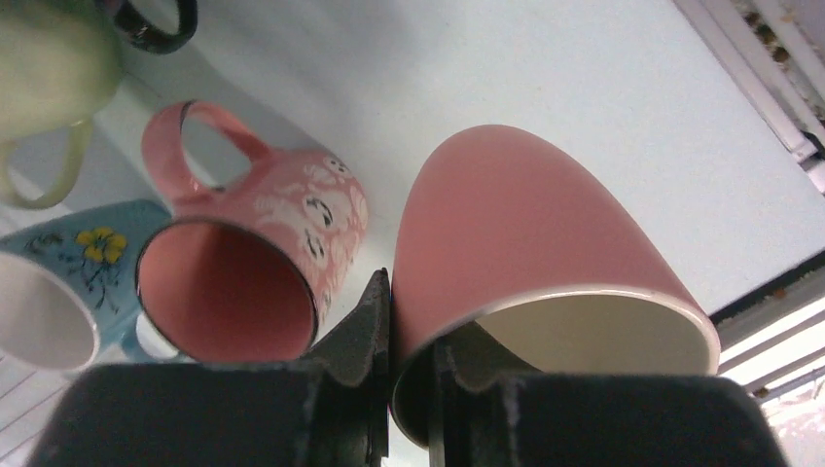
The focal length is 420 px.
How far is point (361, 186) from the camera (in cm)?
28.0
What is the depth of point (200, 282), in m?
0.22
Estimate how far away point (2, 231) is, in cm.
33.0
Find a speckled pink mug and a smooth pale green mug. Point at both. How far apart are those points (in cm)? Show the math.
Speckled pink mug: at (244, 265), depth: about 24.8 cm
Smooth pale green mug: at (61, 60), depth: about 21.6 cm
Offset in the image plane: about 13.6 cm
Depth offset = 24.8 - 21.6 = 3.2 cm
Total distance = sqrt(offset in the image plane^2 + depth offset^2) = sqrt(13.6^2 + 3.2^2) = 14.0 cm
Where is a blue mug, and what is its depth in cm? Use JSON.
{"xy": [50, 305], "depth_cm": 26.5}
